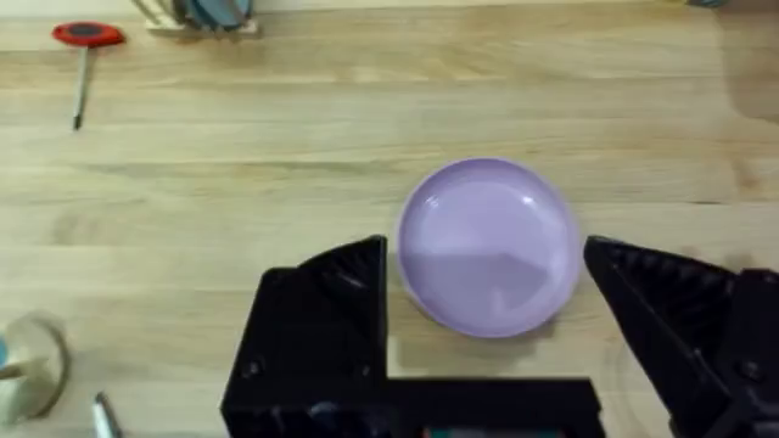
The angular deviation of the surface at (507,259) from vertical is 89 degrees.
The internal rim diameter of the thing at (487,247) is 166 mm.
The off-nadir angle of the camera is 12 degrees.
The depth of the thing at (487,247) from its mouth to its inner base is 18 mm.
